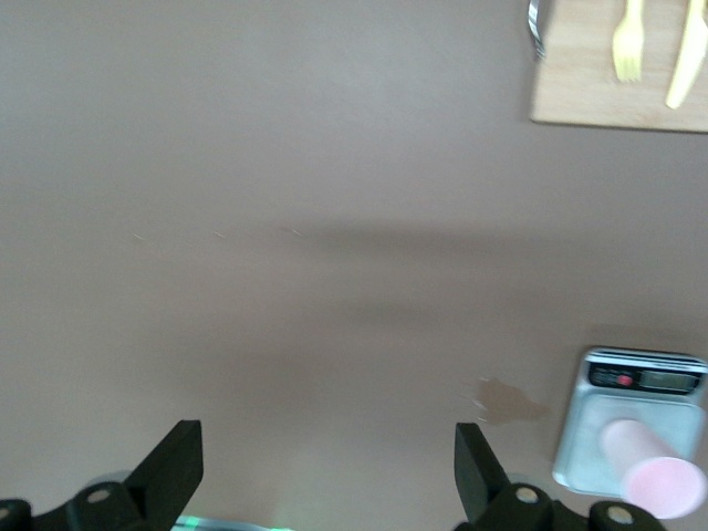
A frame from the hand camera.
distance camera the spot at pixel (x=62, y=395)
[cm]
60.8 centimetres
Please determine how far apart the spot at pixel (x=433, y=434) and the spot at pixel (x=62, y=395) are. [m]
0.528 metres
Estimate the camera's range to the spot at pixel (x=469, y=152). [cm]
47.6 centimetres
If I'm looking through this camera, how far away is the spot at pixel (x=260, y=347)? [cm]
56.5 centimetres
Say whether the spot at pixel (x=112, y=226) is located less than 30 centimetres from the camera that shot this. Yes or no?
no
